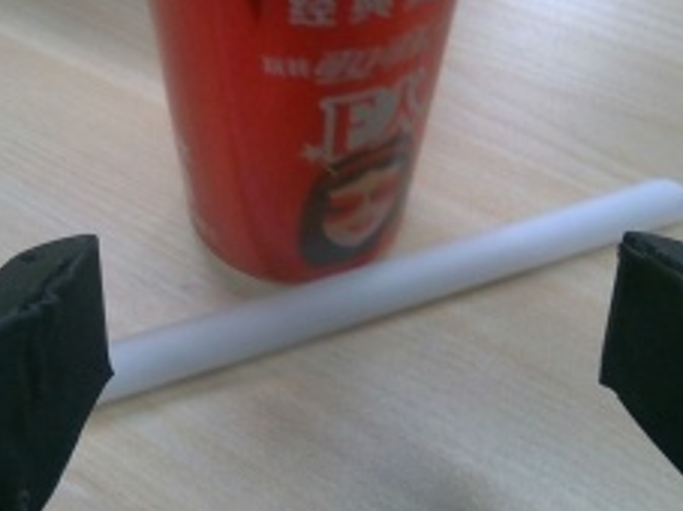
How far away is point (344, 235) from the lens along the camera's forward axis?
0.144 metres

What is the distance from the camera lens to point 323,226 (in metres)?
0.138

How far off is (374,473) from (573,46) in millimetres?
155

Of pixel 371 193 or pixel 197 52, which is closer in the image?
pixel 197 52

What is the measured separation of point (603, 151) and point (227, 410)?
129 millimetres

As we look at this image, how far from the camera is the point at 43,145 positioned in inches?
7.02

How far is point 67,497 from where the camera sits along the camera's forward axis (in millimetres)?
131

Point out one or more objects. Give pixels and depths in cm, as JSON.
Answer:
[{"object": "white straw", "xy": [380, 296], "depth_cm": 15.6}, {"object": "red soda can", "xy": [305, 52], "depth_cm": 9.9}]

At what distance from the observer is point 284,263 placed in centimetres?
15.0

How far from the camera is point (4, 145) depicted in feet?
0.582

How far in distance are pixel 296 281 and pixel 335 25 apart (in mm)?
73

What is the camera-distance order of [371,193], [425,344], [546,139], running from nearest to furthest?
1. [371,193]
2. [425,344]
3. [546,139]

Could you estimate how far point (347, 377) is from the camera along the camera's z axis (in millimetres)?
150

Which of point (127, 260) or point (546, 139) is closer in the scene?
point (127, 260)

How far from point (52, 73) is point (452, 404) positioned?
152 mm

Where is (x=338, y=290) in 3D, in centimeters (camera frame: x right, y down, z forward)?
(-0.1, 0.8, 15.3)

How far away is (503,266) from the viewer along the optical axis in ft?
0.542

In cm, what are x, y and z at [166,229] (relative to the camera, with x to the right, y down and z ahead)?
(-4.5, -0.7, 16.6)
